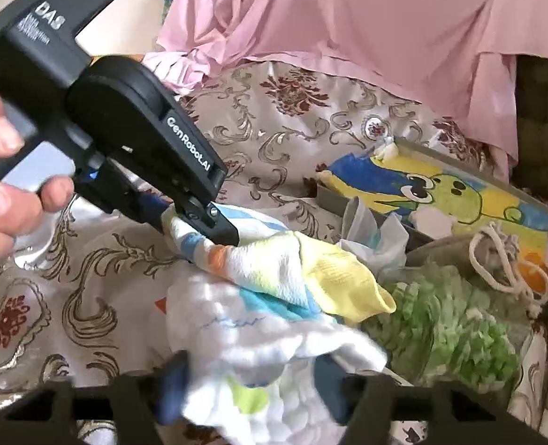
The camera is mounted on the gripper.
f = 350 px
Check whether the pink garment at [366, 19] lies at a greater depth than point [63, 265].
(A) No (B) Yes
B
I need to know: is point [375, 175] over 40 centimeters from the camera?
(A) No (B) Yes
B
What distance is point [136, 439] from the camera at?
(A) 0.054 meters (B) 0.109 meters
A
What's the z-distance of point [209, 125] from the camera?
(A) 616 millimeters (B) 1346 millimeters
A
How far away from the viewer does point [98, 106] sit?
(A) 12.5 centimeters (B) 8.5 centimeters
A
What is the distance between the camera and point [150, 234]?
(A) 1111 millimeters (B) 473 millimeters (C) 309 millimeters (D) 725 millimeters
C
